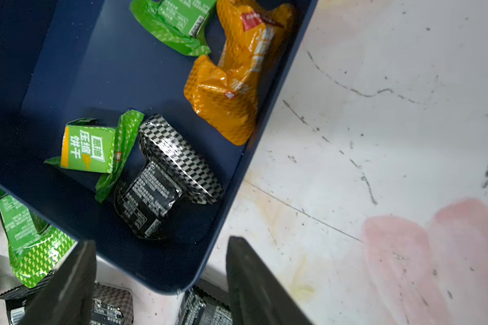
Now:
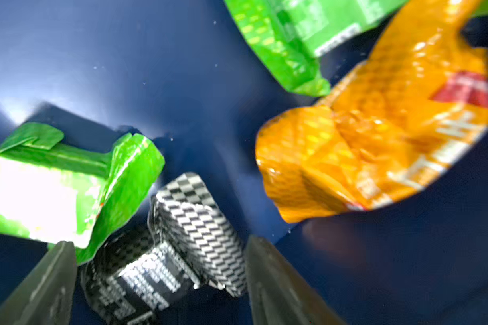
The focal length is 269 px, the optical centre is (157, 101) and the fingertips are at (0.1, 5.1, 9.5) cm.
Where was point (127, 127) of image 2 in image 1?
[127, 108]
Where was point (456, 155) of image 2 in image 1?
[261, 48]
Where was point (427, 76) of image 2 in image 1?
[236, 22]
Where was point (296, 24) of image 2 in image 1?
[176, 25]
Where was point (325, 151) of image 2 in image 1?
[208, 74]
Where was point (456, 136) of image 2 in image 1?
[258, 40]
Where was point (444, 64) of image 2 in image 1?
[235, 13]
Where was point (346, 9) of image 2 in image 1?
[193, 12]
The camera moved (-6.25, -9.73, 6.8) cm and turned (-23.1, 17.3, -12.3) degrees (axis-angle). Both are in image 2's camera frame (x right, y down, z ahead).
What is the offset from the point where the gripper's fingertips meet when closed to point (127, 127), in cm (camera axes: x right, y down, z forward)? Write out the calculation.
Same point in image 1: (127, 108)
Lens distortion: small
Without the rotation = (127, 108) rotated by (23.1, -17.3, 12.3) degrees = (44, -28)
Shift in y = -28 - 127 = -155 px
Pixels from centre = -28 - 101 = -129 px
Depth = (focal length * move down - pixels from centre * move ahead) / shift = (269 * (-9.73) - (-129) * 6.8) / (-155) = (-2617.37 - (-877.2)) / (-155) = -1740.17 / (-155) = 11.2 cm
Right of the camera = (x - centre x) * depth / focal length = (127 - 157) * 11.2 / 269 = -1.2 cm
Down from the camera = (y - centre y) * depth / focal length = (127 - 101) * 11.2 / 269 = 1.1 cm
From the fingertips = (right, down, depth) - fingertips = (-1.2, 1.1, 11.2) - (0.1, 5.1, 9.5) = (-1.3, -4.0, 1.7) cm
If I closed now, would that point be between the fingertips? no
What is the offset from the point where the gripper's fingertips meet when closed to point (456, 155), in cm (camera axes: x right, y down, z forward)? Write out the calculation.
Same point in image 1: (261, 48)
Lens distortion: small
Without the rotation = (261, 48) rotated by (23.1, -17.3, 12.3) degrees = (205, -53)
Shift in x = 205 - 456 = -251 px
Pixels from centre = 205 - 157 = 48 px
Depth = (focal length * move right - pixels from centre * move ahead) / shift = (269 * (-6.25) - 48 * 6.8) / (-251) = (-1681.25 - 326.4) / (-251) = -2007.65 / (-251) = 8.0 cm
Right of the camera = (x - centre x) * depth / focal length = (456 - 157) * 8.0 / 269 = 8.9 cm
Down from the camera = (y - centre y) * depth / focal length = (155 - 101) * 8.0 / 269 = 1.6 cm
From the fingertips = (right, down, depth) - fingertips = (8.9, 1.6, 8.0) - (0.1, 5.1, 9.5) = (8.8, -3.5, -1.5) cm
If I closed now, would that point be between the fingertips? no
